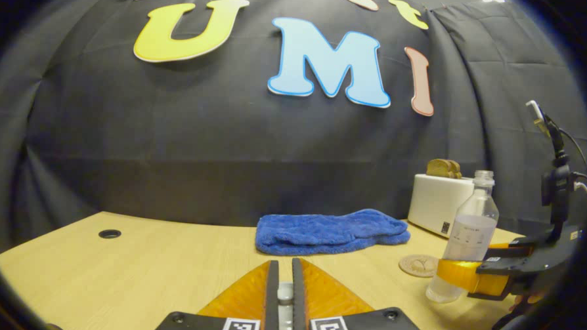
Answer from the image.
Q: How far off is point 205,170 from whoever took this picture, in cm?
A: Its depth is about 48.8 cm.
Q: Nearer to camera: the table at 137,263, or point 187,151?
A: Looks like the table at 137,263.
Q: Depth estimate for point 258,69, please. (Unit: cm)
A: The depth is 50.2 cm.
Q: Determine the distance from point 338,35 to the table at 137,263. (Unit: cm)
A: I'd say 85.4 cm.
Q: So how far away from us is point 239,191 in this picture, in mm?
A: It's 515 mm away.
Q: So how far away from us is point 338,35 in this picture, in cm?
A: It's roughly 55.2 cm from the lens.
